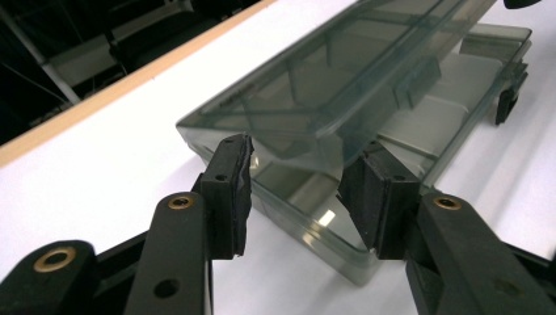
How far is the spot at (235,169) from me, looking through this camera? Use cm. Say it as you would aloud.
Eight centimetres
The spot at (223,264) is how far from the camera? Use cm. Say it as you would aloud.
Sixteen centimetres
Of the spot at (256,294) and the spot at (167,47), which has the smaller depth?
The spot at (256,294)
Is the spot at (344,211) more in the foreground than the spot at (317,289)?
Nope
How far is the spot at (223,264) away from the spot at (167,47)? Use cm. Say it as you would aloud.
One hundred three centimetres
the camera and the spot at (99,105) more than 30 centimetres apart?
Yep
